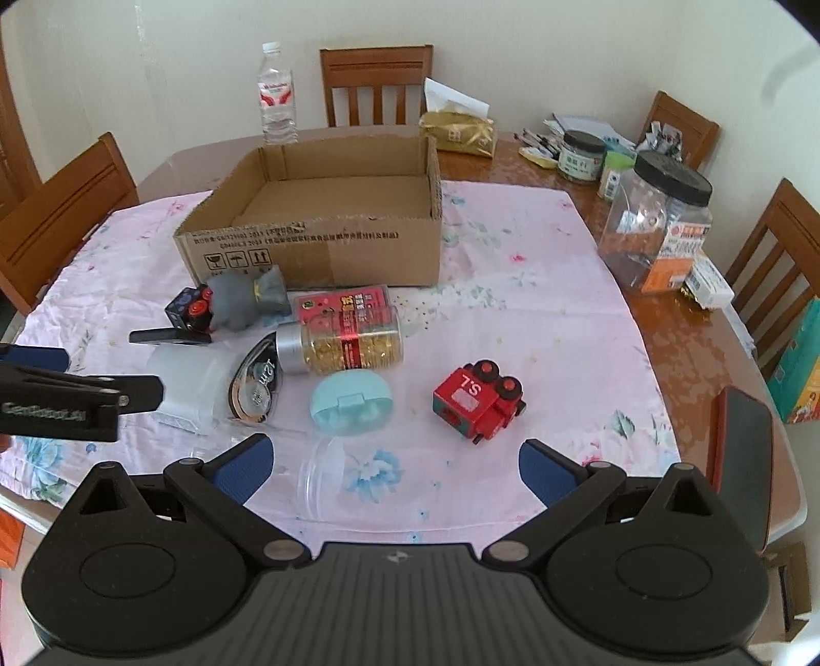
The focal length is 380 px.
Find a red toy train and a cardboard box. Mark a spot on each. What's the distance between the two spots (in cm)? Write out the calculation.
Red toy train: at (479, 401), depth ~ 24.9 cm
Cardboard box: at (320, 197), depth ~ 46.2 cm
Offset across the image ~ 28.0 cm
Depth offset = 46.2 - 24.9 = 21.3 cm
Total distance = sqrt(offset across the image**2 + depth offset**2) = sqrt(28.0**2 + 21.3**2) = 35.2 cm
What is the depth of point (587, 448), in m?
0.25
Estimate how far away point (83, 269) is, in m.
0.41
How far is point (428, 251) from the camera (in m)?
0.32
